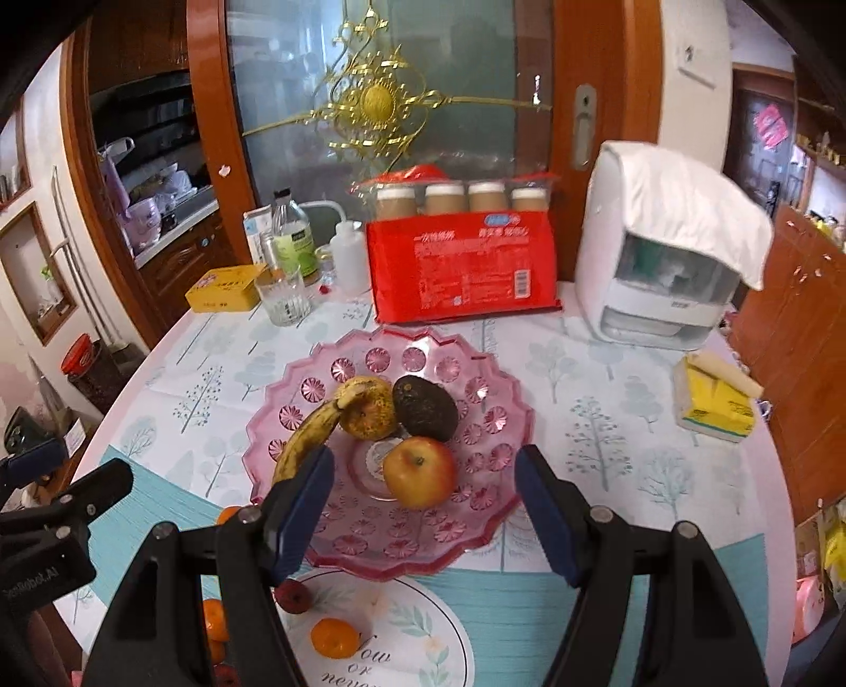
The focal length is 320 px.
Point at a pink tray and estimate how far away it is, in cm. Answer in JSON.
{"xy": [377, 540], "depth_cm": 24.4}
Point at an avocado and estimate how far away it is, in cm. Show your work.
Location: (427, 411)
Edges: (393, 400), (458, 417)
Apparent size = sqrt((458 - 393)**2 + (417 - 400)**2) = 67 px
Actual size ~ 6.5 cm
Distance = focal length * actual size / apparent size = 320 * 6.5 / 67 = 31.0 cm
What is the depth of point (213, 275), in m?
0.581
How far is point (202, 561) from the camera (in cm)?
5.8
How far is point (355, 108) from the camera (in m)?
0.428
